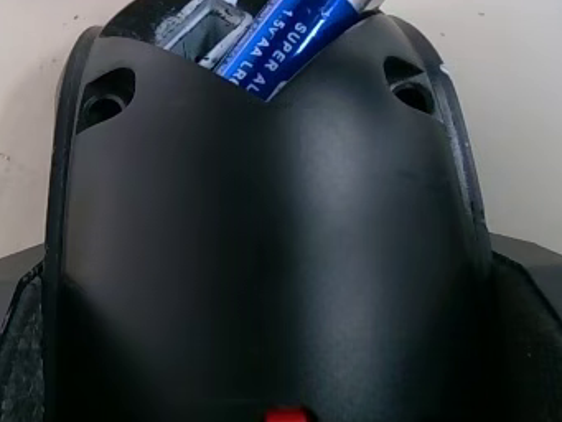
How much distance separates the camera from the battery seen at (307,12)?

9.2 centimetres.

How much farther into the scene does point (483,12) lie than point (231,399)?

5.7 centimetres.

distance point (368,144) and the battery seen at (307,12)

2.1 centimetres.

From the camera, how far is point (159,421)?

7.3 centimetres.

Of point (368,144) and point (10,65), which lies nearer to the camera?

Point (368,144).

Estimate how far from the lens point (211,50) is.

9.6 centimetres.

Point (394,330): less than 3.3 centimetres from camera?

No.

